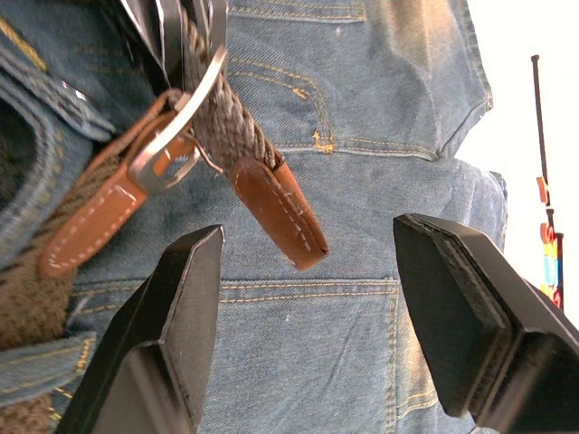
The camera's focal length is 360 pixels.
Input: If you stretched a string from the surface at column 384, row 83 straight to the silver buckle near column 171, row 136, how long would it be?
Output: About 208mm
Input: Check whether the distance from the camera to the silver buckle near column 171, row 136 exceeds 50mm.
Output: Yes
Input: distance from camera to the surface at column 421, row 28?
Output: About 296mm
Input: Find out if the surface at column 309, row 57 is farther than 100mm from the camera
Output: Yes
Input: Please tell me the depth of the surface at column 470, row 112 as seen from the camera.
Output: About 382mm
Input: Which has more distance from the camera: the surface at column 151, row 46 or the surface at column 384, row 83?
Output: The surface at column 384, row 83
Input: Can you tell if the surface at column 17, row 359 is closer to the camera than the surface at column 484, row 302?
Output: No
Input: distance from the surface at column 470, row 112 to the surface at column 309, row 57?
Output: About 249mm
